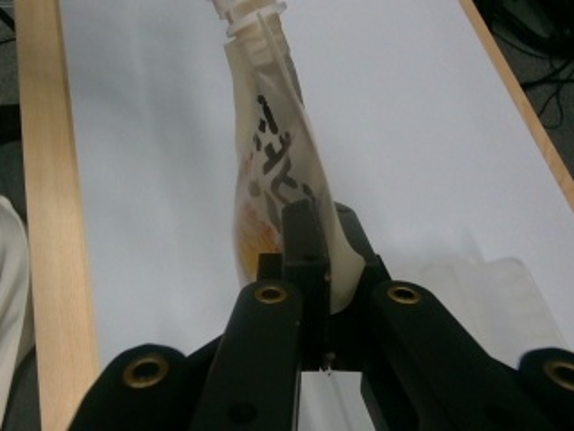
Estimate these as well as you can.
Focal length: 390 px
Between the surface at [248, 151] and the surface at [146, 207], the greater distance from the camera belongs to the surface at [146, 207].
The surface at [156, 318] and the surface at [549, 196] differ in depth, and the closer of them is the surface at [156, 318].
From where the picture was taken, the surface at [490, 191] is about 43 cm away.
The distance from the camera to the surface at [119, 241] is 34 cm.
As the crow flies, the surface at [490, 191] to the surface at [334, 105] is 19 cm.
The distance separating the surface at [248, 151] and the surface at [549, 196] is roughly 44 cm.
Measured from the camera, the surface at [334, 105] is 43 cm away.
